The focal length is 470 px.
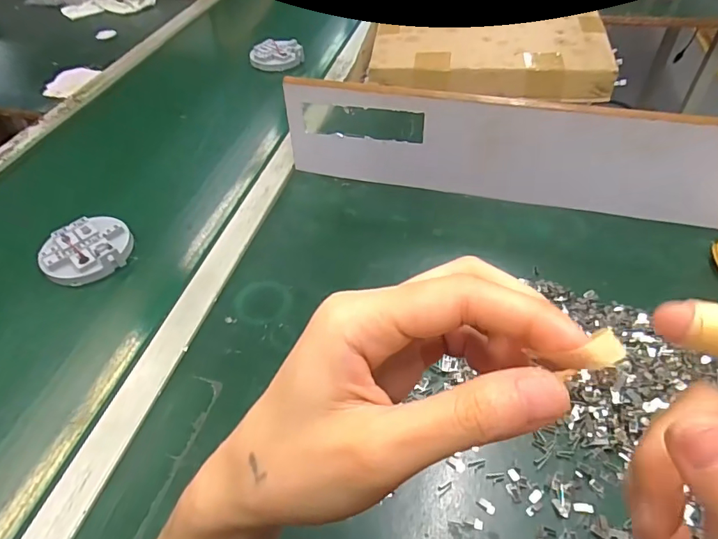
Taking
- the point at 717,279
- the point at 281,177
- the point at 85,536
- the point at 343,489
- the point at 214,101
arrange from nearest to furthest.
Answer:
the point at 343,489, the point at 85,536, the point at 717,279, the point at 281,177, the point at 214,101

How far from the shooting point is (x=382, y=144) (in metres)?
0.60

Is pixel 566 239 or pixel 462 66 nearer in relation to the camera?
pixel 566 239

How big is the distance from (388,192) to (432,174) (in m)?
0.06

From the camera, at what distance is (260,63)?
36.22 inches

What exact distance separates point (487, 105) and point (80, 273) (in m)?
0.51

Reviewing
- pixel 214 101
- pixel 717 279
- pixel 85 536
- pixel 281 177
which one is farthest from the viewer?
pixel 214 101

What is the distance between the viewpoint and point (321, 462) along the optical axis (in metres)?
0.14

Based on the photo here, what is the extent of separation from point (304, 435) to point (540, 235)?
0.49 metres

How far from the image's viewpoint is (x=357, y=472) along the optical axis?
132 mm

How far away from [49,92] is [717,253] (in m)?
1.09

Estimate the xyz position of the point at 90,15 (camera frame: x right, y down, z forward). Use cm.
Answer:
(-66.8, -63.3, 116.0)

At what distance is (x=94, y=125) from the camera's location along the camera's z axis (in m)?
0.78

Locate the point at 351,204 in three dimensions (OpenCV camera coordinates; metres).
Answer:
(-0.011, -0.087, 0.616)

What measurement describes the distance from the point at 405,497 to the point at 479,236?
32.4 centimetres

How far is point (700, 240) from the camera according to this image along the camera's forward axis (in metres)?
0.54

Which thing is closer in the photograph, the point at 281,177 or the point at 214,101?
the point at 281,177

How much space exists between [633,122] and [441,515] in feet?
1.47

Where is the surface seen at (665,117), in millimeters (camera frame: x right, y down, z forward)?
(326, -162, 495)

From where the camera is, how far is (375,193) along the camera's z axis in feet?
2.04

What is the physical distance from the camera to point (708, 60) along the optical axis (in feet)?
3.58

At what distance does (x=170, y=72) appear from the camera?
0.91 m

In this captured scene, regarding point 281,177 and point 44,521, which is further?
point 281,177
